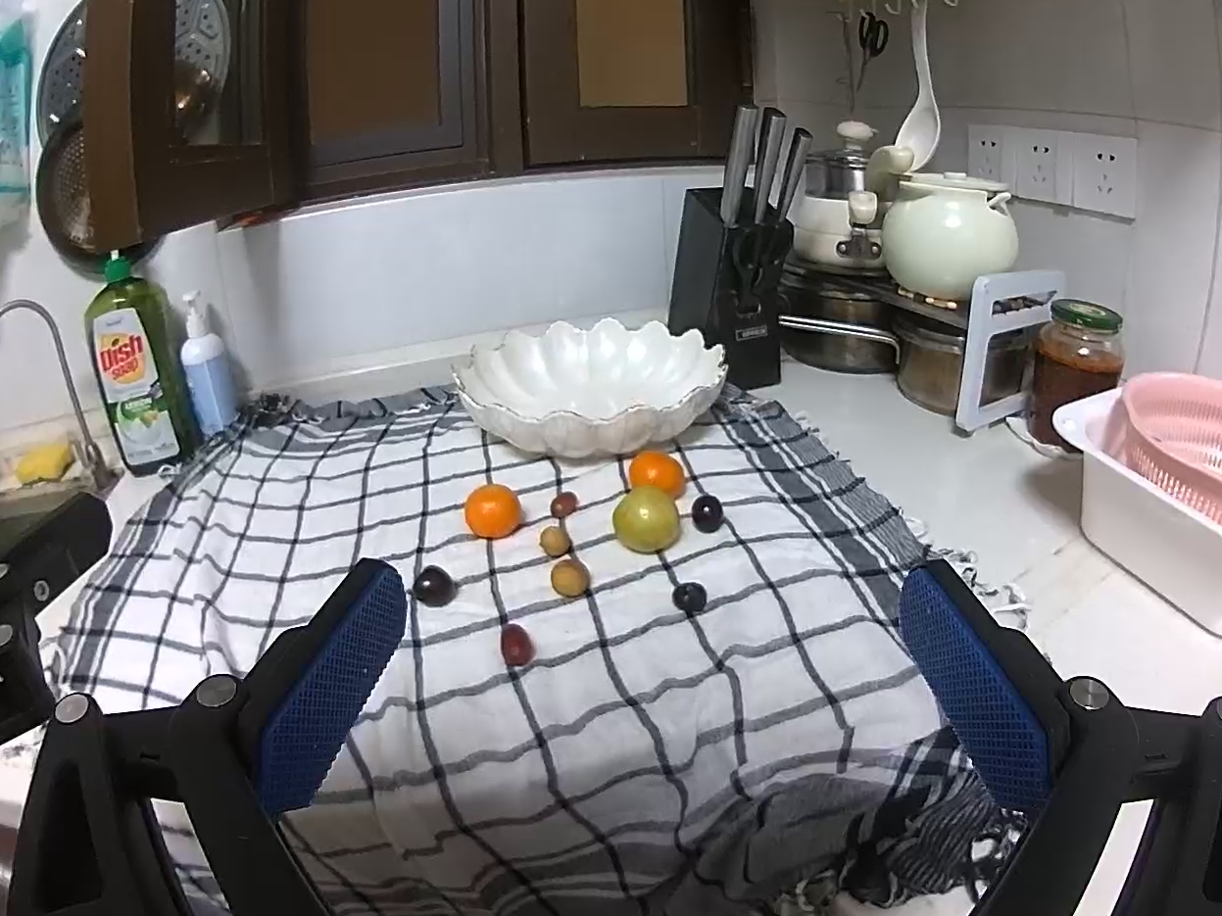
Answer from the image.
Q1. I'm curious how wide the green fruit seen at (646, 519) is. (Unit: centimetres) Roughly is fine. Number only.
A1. 5

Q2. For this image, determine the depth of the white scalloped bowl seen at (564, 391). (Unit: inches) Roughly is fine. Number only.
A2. 28

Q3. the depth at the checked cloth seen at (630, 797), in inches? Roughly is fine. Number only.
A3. 10

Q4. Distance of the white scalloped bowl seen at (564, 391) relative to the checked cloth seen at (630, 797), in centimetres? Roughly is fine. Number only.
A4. 50

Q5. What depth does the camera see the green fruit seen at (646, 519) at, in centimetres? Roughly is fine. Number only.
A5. 41

